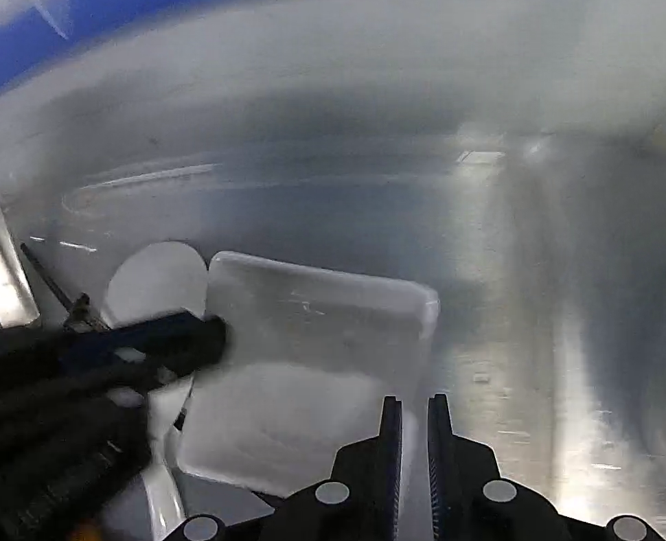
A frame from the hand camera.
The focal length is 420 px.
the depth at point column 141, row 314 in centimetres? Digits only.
20.5
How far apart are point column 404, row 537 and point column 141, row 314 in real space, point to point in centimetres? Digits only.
16.8
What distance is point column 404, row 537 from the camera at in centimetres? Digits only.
16.5
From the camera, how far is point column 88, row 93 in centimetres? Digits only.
18.7
